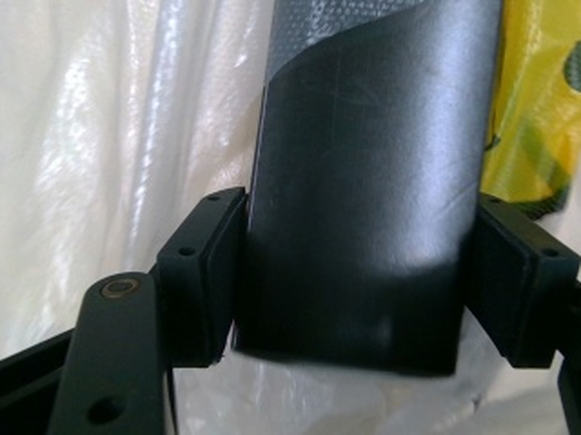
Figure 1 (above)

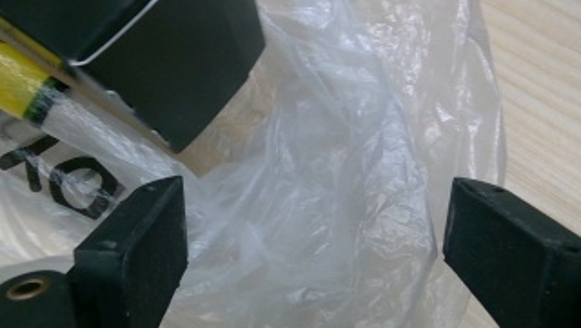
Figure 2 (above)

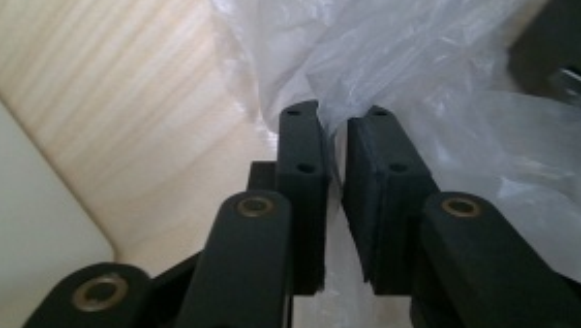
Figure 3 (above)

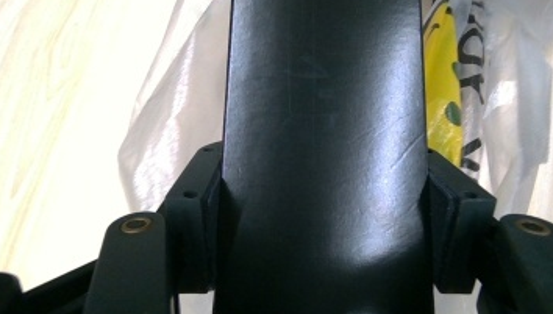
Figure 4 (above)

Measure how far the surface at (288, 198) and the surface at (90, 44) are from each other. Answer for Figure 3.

9.9 cm

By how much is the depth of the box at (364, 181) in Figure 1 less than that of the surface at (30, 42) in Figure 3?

6.2 cm

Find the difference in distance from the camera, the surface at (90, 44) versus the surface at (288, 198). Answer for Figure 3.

6.2 cm

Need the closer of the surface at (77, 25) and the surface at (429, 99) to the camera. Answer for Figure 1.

The surface at (429, 99)

